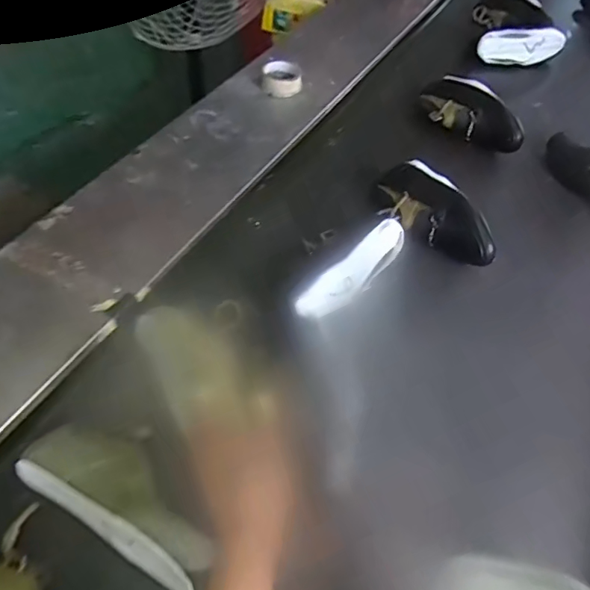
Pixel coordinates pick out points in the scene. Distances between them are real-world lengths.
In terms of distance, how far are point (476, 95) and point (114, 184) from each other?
72.3 centimetres

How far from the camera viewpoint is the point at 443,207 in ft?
2.64

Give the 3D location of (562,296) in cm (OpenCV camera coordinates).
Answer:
(41.8, 0.3, 74.8)

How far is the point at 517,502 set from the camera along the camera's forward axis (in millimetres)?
597

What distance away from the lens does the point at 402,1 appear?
1399 millimetres

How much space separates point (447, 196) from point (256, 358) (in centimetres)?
42.0

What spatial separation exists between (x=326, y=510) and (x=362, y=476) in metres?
0.07

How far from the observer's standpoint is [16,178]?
182.8 cm

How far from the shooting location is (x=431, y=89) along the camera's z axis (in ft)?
3.41

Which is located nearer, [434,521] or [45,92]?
[434,521]

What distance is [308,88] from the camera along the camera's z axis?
1033 mm

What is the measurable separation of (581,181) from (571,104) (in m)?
0.38

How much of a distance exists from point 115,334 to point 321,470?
336 millimetres

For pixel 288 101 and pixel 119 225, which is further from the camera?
pixel 288 101

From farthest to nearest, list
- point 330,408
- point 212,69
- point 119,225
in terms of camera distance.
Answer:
1. point 212,69
2. point 119,225
3. point 330,408

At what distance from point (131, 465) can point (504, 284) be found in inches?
24.14

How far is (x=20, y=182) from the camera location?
1.84 m

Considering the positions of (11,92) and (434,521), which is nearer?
(434,521)

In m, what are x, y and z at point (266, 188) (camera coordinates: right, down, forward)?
(-0.051, -0.193, 0.869)

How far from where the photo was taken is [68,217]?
0.77 meters

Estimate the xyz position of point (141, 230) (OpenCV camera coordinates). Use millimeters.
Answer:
(-240, -101, 749)

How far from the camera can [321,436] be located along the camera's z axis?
0.66 metres

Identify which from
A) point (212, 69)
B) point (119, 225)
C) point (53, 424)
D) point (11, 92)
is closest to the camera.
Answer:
point (53, 424)
